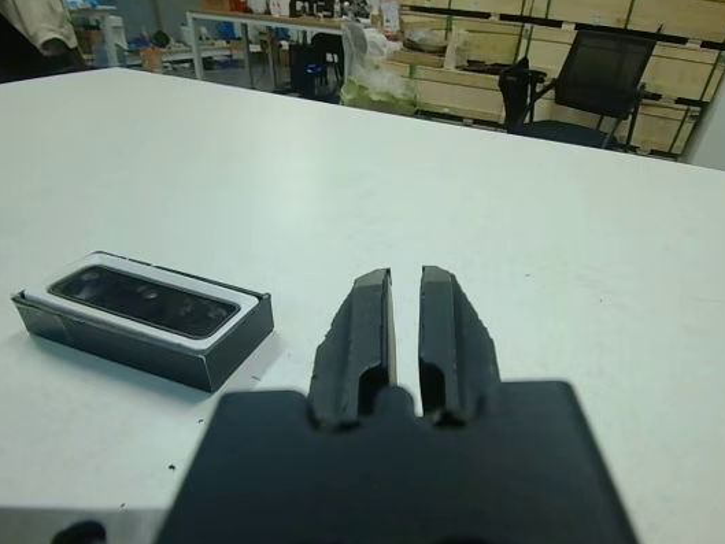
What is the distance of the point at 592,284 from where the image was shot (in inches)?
10.34

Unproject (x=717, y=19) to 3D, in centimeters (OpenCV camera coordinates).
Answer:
(180.4, -129.6, 191.9)

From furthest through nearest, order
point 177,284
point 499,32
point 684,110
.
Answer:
point 499,32 → point 684,110 → point 177,284

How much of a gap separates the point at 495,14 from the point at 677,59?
1.071 m

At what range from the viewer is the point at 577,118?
89.43 inches

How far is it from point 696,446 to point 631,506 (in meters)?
0.051

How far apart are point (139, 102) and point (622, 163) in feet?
2.227

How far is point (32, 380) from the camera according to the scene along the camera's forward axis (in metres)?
0.187

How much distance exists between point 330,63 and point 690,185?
3616mm

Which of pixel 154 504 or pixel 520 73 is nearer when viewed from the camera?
pixel 154 504

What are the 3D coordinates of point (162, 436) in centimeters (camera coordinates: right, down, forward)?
(-7.7, 6.4, 16.3)

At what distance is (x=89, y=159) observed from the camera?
0.426 m

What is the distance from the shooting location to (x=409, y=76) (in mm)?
2662

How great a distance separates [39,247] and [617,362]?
1.169ft

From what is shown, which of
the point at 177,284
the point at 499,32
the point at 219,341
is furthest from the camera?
the point at 499,32

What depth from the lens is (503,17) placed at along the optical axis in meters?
2.491

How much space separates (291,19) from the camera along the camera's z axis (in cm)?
319.1

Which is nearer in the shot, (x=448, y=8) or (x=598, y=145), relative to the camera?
(x=598, y=145)

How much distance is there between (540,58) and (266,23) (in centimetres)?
199.0

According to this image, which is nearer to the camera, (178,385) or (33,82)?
(178,385)

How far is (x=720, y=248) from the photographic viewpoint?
0.312 m

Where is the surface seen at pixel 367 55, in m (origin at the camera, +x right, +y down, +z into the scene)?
(0.039, -1.289, 2.512)

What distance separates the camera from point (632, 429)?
0.164 metres
